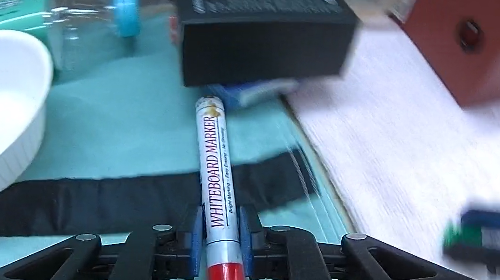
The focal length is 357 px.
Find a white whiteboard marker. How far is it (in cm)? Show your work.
Location: (217, 169)
Edges: (202, 204), (235, 202)
Apparent size = √((235 - 202)² + (204 - 202)²) = 33 px
Actual size ≈ 1.4 cm
Distance from the camera = focal length · actual size / apparent size = 357 · 1.4 / 33 = 15.1 cm
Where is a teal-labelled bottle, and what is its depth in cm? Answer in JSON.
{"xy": [35, 24], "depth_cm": 20.0}
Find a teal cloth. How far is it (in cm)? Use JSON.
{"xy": [120, 135], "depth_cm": 20.3}
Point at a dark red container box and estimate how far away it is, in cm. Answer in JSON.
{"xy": [485, 0], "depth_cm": 18.9}
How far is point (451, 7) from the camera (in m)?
0.226
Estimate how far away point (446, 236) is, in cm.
16.6
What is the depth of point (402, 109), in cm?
23.3
